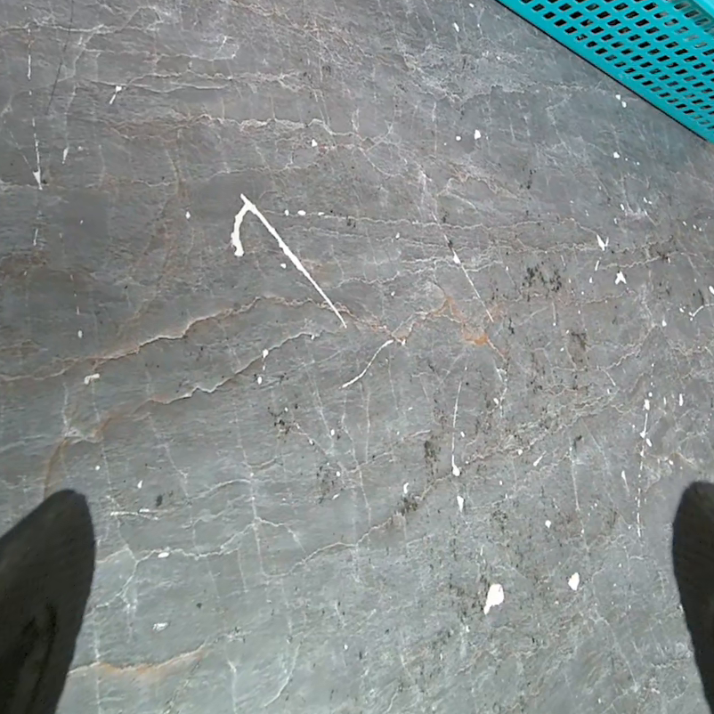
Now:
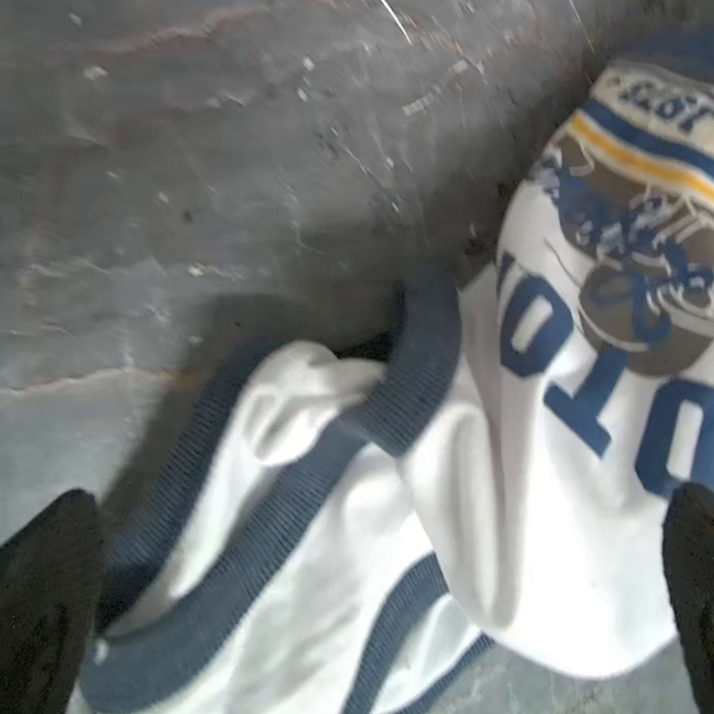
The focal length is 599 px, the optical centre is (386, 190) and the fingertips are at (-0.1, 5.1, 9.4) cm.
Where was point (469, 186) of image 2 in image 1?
[400, 448]
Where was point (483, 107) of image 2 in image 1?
[408, 376]
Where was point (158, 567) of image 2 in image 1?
out of view
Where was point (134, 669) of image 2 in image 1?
out of view
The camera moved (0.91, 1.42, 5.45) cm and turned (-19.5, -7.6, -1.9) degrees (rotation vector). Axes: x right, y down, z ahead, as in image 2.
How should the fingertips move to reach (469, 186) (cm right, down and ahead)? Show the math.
Match in image 1: (400, 448)
Lens distortion: small, but non-square pixels can throw off triangulation
Depth ≈ 22.0 cm
Right of the camera = (x − centre x) × depth ÷ focal length = (469 − 386) × 22.0 ÷ 599 = 3.0 cm
Down from the camera = (y − centre y) × depth ÷ focal length = (186 − 190) × 22.0 ÷ 599 = -0.1 cm
Offset = (right, down, depth) − fingertips = (3.0, -0.1, 22.0) − (-0.1, 5.1, 9.4) = (3.1, -5.2, 12.6) cm
Would closing now pinch that exact spot? no
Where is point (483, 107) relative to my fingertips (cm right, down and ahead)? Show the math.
Match in image 1: (408, 376)
Lens distortion: small, but non-square pixels can throw off triangulation
Depth ≈ 22.4 cm
Right of the camera ≈ 3.6 cm
Down from the camera ≈ -2.9 cm
Offset = (right, down, depth) − fingertips = (3.6, -2.9, 22.4) − (-0.1, 5.1, 9.4) = (3.7, -8.0, 13.0) cm
Would closing now pinch that exact spot? no
